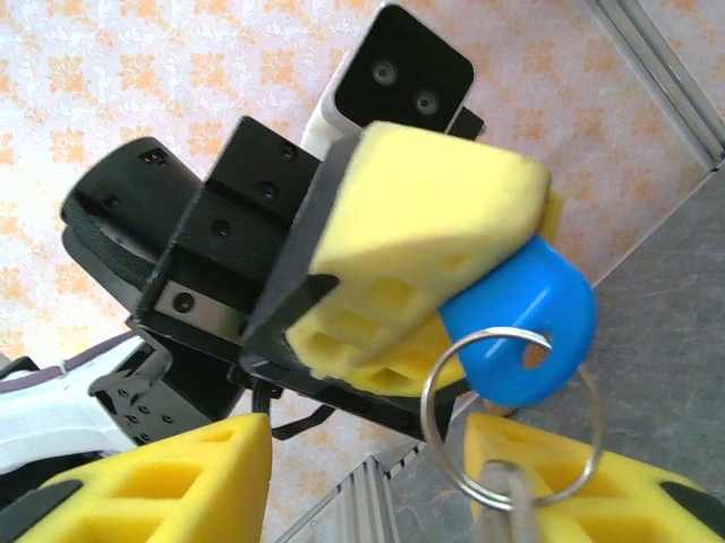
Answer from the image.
> Estimate how far from the lens pixel <449, 433> is. Report lengths in cm. Number only.
62.4
> Depth of pixel <493, 355> from the viewer in cm? Number only.
6.3
> Is it the case that pixel <189, 322> is closer to the camera than pixel <468, 196>? (Y/N)
N
> Which of the two, pixel <139, 292> or pixel <506, 270>, is further from the camera?
pixel <139, 292>
> Estimate, in the real 3D scene, the distance from pixel <493, 355> to pixel <506, 270>. Report lengths in cm. Number only.
1.4
> How far is pixel <511, 204> located from pixel <139, 292> in cm? Number only.
18.7
